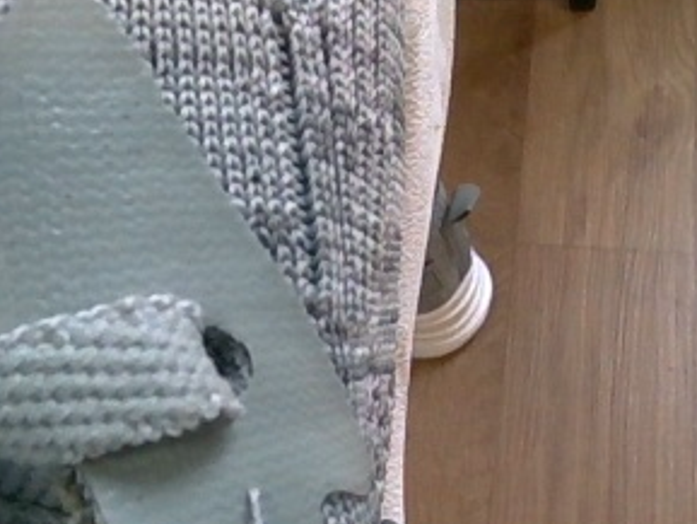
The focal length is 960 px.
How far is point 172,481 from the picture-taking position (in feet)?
0.211

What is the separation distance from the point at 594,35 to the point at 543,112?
77mm

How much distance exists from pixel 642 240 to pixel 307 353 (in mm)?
583

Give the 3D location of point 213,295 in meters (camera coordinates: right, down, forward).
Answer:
(-0.010, 0.002, 0.069)

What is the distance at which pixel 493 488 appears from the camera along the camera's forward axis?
0.555 metres

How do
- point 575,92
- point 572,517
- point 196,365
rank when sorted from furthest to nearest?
point 575,92, point 572,517, point 196,365

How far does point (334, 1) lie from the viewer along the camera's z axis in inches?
3.21

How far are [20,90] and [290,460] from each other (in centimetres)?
3.3

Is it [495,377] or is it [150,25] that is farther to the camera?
[495,377]

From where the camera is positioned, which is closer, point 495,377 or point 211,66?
point 211,66

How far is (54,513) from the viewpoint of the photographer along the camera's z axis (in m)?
0.063

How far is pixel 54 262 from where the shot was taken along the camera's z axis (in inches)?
2.63

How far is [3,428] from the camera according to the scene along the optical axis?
0.197 ft

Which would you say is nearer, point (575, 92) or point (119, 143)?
point (119, 143)

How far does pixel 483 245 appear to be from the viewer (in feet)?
2.102

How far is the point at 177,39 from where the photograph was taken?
2.86 inches

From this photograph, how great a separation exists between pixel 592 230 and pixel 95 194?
0.592m

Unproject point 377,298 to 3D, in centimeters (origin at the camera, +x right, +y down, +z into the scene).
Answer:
(0.2, 0.3, 8.3)

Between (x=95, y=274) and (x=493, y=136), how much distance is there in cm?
63.4

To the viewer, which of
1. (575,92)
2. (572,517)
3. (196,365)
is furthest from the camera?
(575,92)

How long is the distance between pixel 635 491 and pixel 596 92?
0.931 feet

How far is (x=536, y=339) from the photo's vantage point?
0.601 m

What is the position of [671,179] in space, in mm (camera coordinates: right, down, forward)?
(207, -52, 645)
